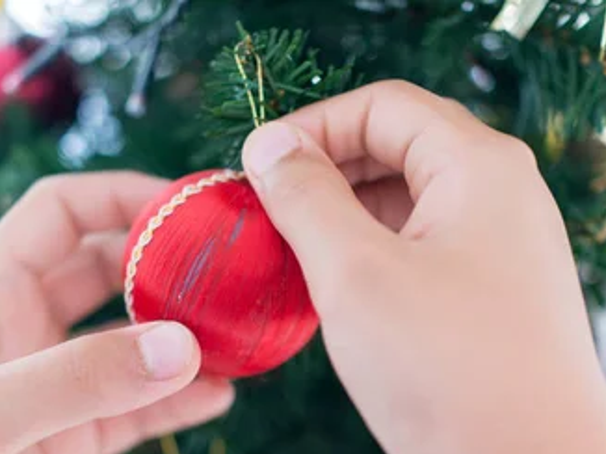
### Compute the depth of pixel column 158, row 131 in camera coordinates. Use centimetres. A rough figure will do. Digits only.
38

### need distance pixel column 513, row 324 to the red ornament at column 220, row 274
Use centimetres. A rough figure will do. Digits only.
7

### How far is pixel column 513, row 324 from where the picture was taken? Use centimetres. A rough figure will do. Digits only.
27

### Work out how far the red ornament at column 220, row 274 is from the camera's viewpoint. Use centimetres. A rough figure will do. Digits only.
28

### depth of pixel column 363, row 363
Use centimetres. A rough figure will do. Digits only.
27

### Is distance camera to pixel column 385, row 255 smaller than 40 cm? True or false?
true

